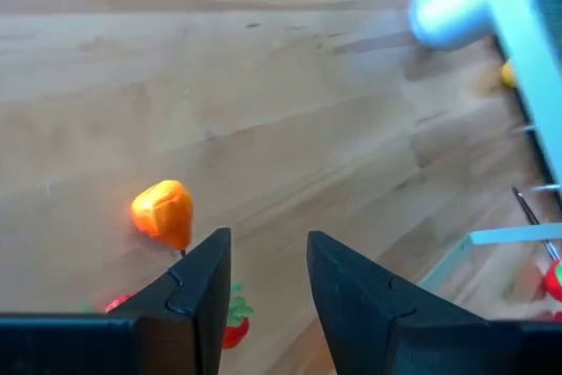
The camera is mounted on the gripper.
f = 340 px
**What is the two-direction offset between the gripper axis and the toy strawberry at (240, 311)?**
0.008 m left and 0.073 m down.

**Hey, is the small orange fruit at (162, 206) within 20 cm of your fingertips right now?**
Yes.

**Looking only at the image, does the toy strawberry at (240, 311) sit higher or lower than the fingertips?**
Lower.

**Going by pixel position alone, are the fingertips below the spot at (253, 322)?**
No.

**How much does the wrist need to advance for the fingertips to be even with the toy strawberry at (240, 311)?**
About 0.057 m.

